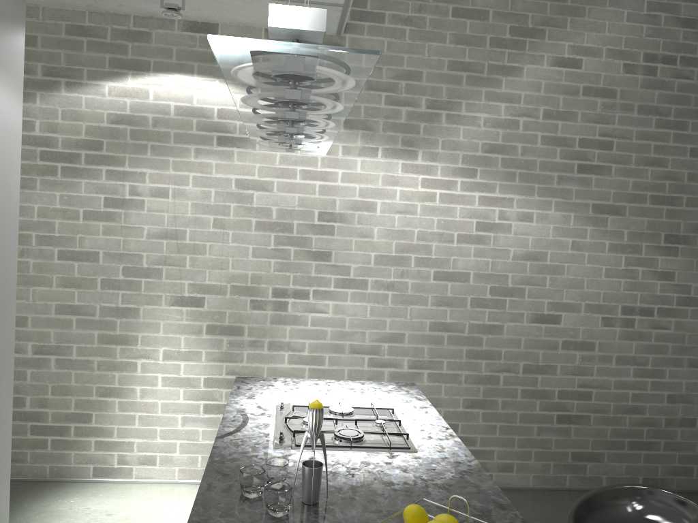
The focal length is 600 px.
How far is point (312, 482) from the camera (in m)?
1.647
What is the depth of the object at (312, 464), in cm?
167.8
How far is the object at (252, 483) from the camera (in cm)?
170.1
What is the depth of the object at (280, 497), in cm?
160.2
